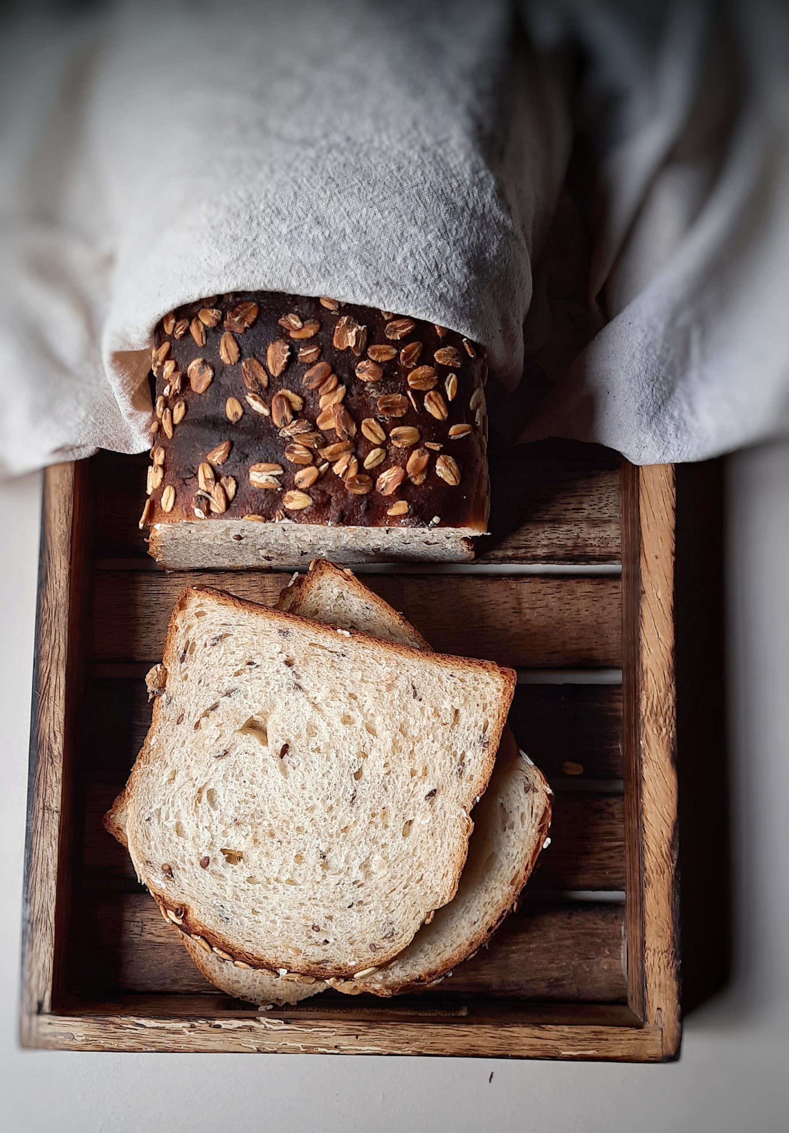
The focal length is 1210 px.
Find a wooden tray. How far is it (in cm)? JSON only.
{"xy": [561, 714], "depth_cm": 43.8}
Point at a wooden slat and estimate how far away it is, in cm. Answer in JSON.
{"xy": [348, 1038], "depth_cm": 39.7}
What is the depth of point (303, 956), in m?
0.405
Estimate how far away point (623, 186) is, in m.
0.391
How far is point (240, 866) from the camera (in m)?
0.406
